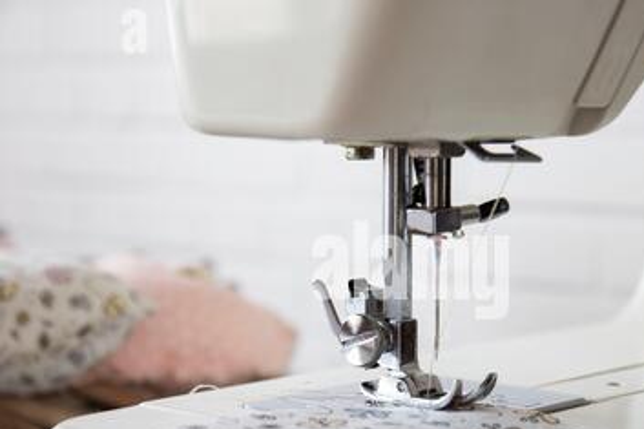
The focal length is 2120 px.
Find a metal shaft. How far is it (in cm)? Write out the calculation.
Location: (396, 234)
Endpoints: (396, 146), (398, 320)
Size in the image = sqrt((398 - 396)^2 + (320 - 146)^2) = 174 px
Actual size: about 4.2 cm
Distance = focal length * actual size / size in the image = 2120 * 4.2 / 174 = 51.2 cm
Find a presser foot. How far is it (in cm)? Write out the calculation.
Location: (427, 391)
Endpoints: (362, 391), (491, 391)
Size in the image = 491 - 362 = 129 px
Actual size: about 3.2 cm
Distance = focal length * actual size / size in the image = 2120 * 3.2 / 129 = 52.6 cm
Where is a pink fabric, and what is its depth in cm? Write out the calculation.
Location: (194, 333)
Endpoints: (97, 265), (290, 351)
Size in the image = sqrt((290 - 97)^2 + (351 - 265)^2) = 211 px
Actual size: about 8.5 cm
Distance = focal length * actual size / size in the image = 2120 * 8.5 / 211 = 85.4 cm
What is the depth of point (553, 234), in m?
0.860
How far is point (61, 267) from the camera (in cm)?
80.5
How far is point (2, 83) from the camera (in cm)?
117.2
